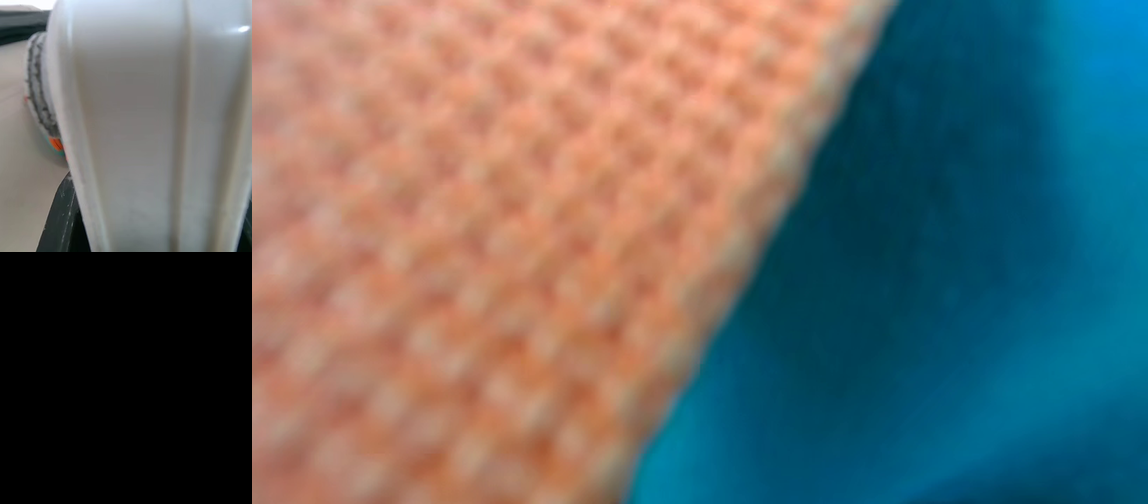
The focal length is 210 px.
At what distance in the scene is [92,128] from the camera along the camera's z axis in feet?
0.178

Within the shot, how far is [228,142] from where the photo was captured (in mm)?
55

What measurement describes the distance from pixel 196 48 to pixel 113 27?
0.065 ft

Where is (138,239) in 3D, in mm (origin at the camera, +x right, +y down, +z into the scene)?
(4, 33, 60)

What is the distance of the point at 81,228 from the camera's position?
61 millimetres

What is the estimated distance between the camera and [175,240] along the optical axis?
6.1 cm

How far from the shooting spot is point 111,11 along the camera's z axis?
49mm

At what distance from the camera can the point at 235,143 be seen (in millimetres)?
56

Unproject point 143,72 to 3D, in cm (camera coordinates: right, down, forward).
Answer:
(0.4, -1.3, 4.9)

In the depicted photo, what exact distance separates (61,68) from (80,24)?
0.036 ft

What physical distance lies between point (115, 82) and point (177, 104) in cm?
1.6

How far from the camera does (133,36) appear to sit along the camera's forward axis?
4.7cm

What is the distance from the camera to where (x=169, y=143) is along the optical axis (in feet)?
0.180

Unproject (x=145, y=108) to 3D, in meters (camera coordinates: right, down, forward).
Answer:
(0.005, -0.004, 0.052)

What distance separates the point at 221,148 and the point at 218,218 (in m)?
0.022

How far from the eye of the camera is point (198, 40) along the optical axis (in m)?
0.047
